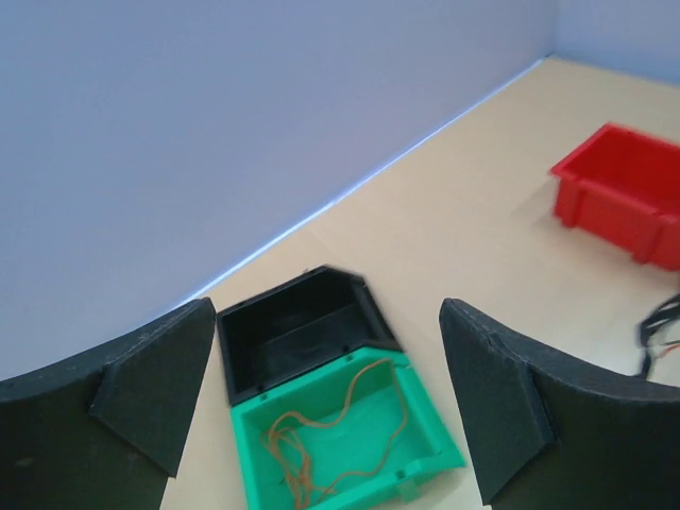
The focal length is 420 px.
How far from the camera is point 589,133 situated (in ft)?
2.102

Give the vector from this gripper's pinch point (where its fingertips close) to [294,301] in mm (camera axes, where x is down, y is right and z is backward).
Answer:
(31, -51, -344)

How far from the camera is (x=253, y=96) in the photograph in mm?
507

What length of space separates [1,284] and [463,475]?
0.517 m

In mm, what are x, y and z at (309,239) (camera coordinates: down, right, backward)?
(-32, -50, -625)

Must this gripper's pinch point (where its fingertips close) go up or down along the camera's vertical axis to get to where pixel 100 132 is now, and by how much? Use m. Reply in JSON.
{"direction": "up", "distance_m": 0.150}

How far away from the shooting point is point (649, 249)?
1.469ft

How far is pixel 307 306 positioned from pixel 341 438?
0.157m

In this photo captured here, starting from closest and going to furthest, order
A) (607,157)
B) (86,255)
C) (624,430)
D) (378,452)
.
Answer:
(624,430) → (378,452) → (86,255) → (607,157)

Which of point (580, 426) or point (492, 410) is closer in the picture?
point (580, 426)

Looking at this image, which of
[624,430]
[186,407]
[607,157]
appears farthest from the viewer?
[607,157]

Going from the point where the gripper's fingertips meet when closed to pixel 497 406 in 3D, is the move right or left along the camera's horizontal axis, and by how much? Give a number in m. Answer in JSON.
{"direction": "right", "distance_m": 0.043}

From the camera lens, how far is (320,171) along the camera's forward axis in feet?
2.069

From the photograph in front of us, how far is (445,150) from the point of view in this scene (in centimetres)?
69.1

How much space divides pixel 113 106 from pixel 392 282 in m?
0.371

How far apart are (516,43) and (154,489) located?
2.827 ft

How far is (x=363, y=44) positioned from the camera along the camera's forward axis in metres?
0.559

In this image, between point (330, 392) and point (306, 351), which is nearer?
point (330, 392)

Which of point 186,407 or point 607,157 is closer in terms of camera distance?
point 186,407

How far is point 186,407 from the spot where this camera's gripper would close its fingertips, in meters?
0.056

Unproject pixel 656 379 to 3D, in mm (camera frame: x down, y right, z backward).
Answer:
(113, 298, -391)

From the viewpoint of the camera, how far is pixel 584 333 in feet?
1.433

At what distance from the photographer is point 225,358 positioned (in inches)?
16.68

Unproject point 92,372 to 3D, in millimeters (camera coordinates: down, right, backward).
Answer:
(22, -50, -82)

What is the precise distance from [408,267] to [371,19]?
0.332 metres

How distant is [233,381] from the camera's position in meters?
0.404

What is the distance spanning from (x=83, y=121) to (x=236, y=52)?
17.8cm
